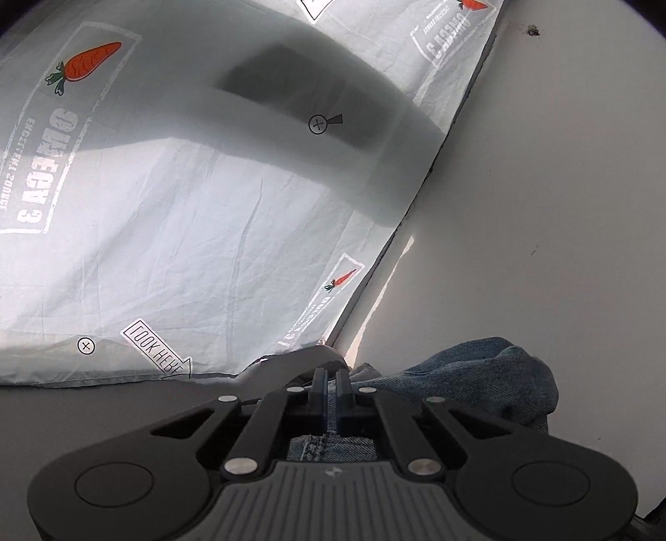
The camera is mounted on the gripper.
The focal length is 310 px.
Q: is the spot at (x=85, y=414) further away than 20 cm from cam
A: Yes.
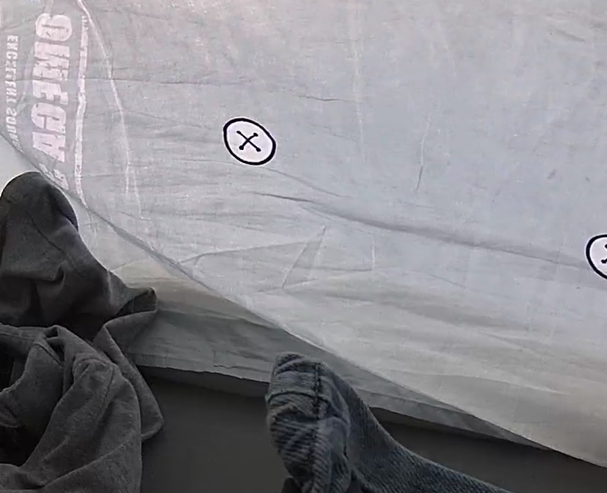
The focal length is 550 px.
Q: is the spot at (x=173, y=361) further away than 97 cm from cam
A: No.
